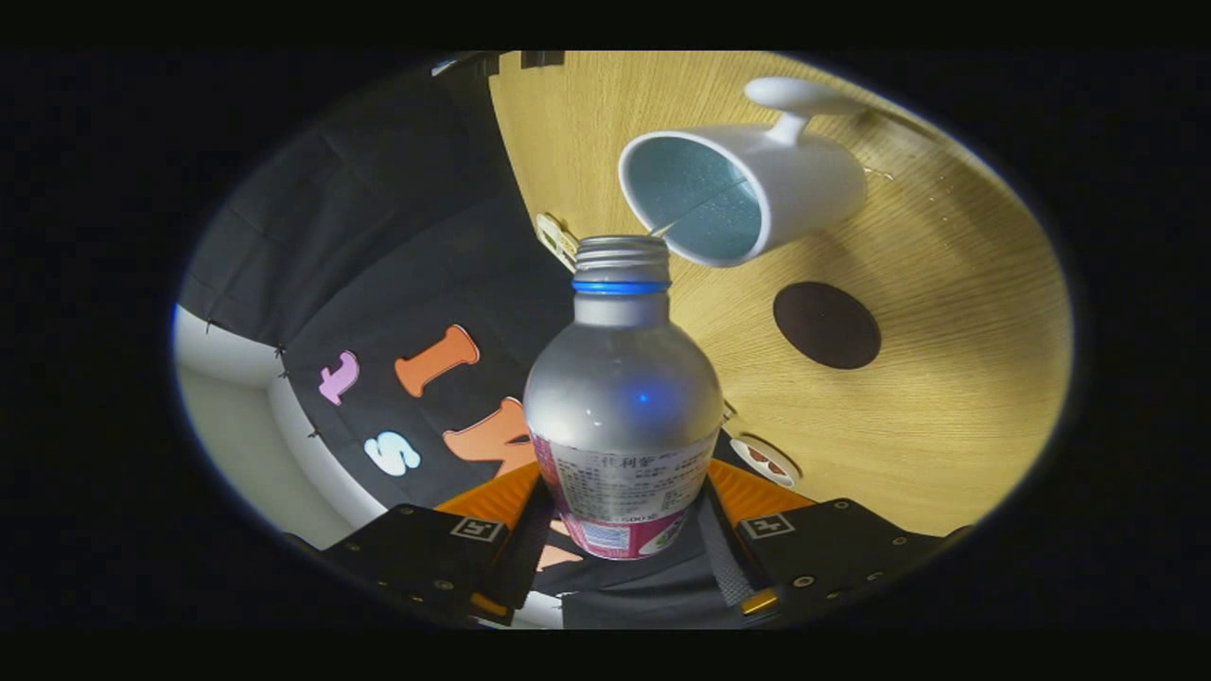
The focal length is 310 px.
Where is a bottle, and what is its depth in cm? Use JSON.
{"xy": [624, 398], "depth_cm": 7.6}
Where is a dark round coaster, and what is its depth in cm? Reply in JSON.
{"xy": [805, 320], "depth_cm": 15.6}
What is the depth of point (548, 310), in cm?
66.7
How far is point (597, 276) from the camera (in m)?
0.080
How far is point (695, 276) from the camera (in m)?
0.230
